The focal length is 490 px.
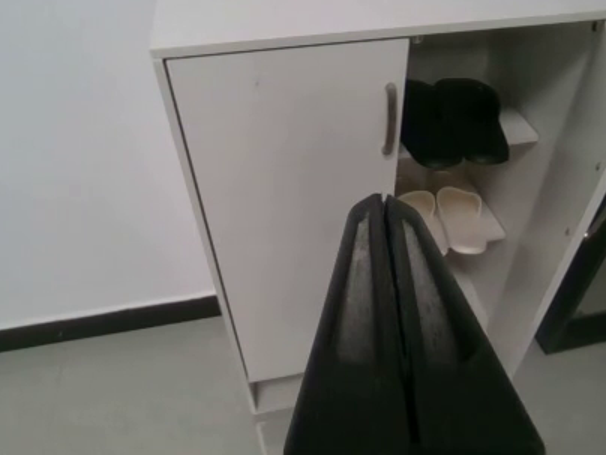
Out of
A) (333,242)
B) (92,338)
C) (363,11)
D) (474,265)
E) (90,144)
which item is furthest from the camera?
(92,338)

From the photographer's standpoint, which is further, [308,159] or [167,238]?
[167,238]

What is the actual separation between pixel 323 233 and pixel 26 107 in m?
0.57

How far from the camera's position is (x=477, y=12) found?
0.58 meters

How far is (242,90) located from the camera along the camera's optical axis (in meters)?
0.57

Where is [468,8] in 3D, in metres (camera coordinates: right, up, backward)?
(0.204, 0.270, -0.588)

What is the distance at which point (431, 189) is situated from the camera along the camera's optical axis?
1.06 meters

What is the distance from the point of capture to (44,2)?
78.0cm

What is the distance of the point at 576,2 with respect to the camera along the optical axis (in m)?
0.60

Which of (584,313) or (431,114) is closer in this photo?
(431,114)

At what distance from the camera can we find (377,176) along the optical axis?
700 mm

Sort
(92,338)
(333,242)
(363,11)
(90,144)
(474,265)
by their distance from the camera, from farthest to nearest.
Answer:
(92,338)
(474,265)
(90,144)
(333,242)
(363,11)

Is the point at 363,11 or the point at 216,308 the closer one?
the point at 363,11

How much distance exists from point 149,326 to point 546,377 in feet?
3.39

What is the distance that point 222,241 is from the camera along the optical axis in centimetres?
72.8

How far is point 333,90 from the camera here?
59.5 centimetres

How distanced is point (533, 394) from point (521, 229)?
1.620ft

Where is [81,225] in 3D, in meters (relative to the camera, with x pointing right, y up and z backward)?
(-0.469, 0.003, -1.079)

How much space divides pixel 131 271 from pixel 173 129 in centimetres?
70.1

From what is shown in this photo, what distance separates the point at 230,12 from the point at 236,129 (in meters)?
0.14

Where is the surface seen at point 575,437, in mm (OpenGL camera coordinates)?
(632, -489, -1079)

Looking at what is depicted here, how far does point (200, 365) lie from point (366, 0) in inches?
38.06

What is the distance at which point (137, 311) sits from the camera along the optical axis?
1280mm
